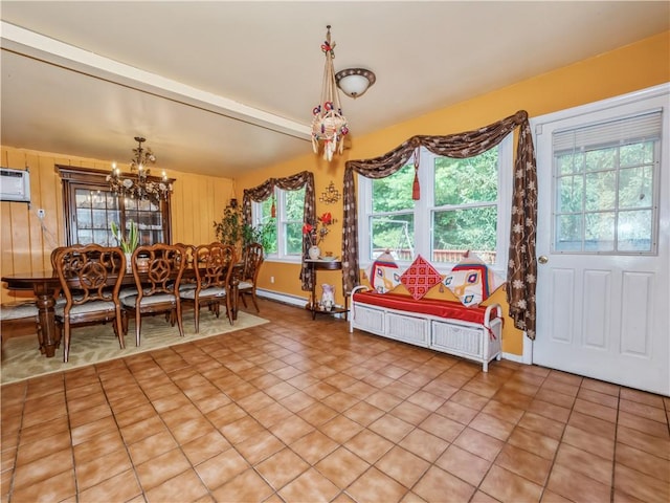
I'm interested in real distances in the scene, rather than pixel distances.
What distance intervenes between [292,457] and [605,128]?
3.13 meters

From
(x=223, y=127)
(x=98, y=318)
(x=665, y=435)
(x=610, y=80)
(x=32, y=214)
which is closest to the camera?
(x=665, y=435)

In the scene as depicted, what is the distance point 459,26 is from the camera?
1.98 metres

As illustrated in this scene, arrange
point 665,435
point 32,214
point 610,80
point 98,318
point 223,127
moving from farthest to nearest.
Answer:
point 32,214
point 223,127
point 98,318
point 610,80
point 665,435

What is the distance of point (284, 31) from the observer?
2.02 m

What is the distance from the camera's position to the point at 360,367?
8.54 feet

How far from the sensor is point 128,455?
1552 mm

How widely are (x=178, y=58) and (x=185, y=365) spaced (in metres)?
2.52

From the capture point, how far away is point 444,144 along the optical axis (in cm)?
304

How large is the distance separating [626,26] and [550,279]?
5.97 feet

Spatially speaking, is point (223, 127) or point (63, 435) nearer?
point (63, 435)

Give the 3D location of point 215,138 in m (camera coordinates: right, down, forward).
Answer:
(-1.62, -1.52, 4.05)

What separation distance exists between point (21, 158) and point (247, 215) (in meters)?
3.32

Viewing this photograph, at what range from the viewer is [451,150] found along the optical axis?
2.98 m

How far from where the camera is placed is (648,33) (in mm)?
2049

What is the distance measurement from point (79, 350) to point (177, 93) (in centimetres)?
267

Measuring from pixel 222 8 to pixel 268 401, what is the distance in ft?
8.27

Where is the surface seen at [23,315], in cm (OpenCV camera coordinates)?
(-288, 60, 278)

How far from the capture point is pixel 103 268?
2857mm

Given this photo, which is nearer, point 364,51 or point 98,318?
point 364,51

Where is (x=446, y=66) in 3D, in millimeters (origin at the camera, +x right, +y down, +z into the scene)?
(901, -1494, 2424)

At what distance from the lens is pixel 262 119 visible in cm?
336

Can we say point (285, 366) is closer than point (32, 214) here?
Yes
